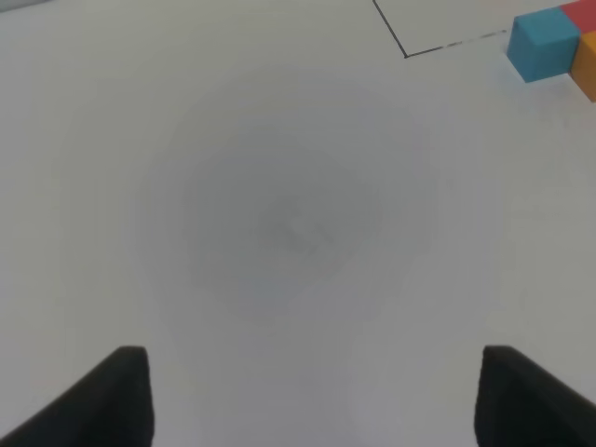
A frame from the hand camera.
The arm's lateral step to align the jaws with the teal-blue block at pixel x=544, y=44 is 17.6 cm right.
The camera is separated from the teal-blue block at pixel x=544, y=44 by 42.1 cm.
